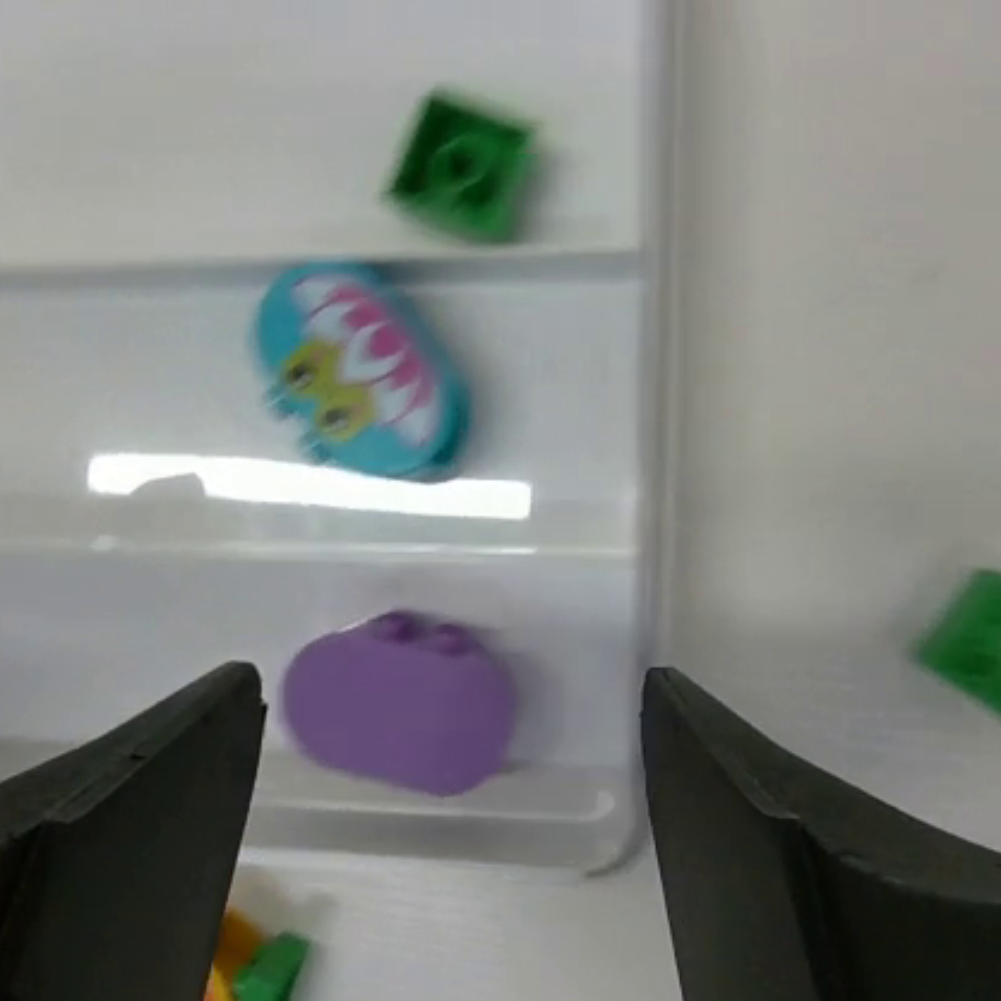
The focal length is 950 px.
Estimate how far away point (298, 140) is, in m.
0.28
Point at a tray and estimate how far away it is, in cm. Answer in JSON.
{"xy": [56, 385], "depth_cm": 29.4}
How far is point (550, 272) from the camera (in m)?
0.27
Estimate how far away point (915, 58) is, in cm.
25.9
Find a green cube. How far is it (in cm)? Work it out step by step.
Position in the image: (464, 162)
Edges: (445, 231), (489, 111)
Apparent span = √((489 − 445)² + (231 − 111)²) = 128 px
Actual span ≈ 3.3 cm
Distance = focal length × actual span ÷ apparent span = 950 × 3.3 ÷ 128 = 24.5 cm
